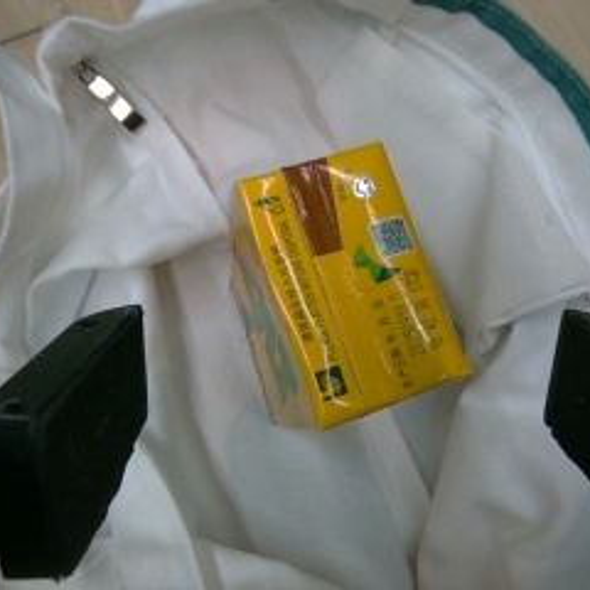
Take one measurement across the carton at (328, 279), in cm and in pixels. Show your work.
Actual span ≈ 6.2 cm
Edge pixels: (287, 168), (377, 410)
Span in pixels = √((377 - 287)² + (410 - 168)²) = 258 px
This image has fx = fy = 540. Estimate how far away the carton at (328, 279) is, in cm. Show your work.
Depth = focal length × actual span / span in pixels = 540 × 6.2 / 258 = 13.0 cm
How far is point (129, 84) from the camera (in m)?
0.224
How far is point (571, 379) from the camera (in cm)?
9.2
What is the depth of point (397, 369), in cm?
12.5
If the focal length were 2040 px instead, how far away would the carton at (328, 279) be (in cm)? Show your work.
Depth = focal length × actual span / span in pixels = 2040 × 6.2 / 258 = 49.0 cm
